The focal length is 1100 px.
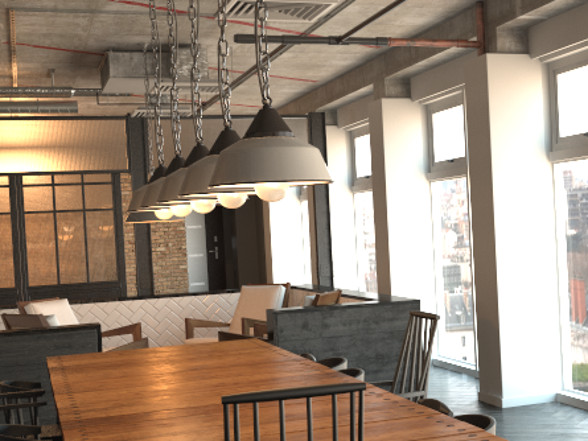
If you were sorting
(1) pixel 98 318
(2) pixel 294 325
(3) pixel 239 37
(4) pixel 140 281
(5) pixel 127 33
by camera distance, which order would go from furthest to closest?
1. (4) pixel 140 281
2. (1) pixel 98 318
3. (5) pixel 127 33
4. (2) pixel 294 325
5. (3) pixel 239 37

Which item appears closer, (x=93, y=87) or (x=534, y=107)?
(x=534, y=107)

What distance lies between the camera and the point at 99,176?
1333 centimetres

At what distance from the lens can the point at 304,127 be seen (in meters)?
12.8

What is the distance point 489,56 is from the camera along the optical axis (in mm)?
8146

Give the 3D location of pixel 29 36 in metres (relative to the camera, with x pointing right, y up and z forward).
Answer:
(-2.08, 1.49, 9.59)

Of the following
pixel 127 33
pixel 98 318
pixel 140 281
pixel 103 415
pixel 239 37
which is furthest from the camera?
pixel 140 281

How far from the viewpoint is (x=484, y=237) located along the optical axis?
8333 mm

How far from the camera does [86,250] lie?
13.3 meters

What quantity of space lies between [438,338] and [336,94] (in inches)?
128

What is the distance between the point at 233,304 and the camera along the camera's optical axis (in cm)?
1180

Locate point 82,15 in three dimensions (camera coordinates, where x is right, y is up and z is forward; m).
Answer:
(-1.52, 1.52, 8.72)

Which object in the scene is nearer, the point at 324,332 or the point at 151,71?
the point at 324,332

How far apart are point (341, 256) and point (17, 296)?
3656mm

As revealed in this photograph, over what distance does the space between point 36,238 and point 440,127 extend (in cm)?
500

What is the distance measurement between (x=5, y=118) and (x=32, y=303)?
2.38 metres

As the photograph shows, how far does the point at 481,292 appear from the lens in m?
8.43

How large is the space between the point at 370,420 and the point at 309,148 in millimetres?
946

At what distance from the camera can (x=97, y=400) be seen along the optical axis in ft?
14.9

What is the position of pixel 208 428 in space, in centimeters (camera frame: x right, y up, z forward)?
(-26, -68, 369)

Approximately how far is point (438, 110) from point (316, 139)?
91.7 inches

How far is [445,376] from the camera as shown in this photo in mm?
9995

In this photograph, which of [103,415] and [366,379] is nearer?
[103,415]
